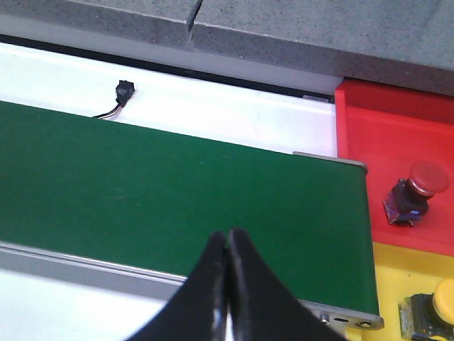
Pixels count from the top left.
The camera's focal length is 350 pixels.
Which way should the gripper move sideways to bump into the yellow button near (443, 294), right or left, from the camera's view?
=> right
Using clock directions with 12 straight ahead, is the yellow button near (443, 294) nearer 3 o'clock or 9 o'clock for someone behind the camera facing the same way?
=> 3 o'clock
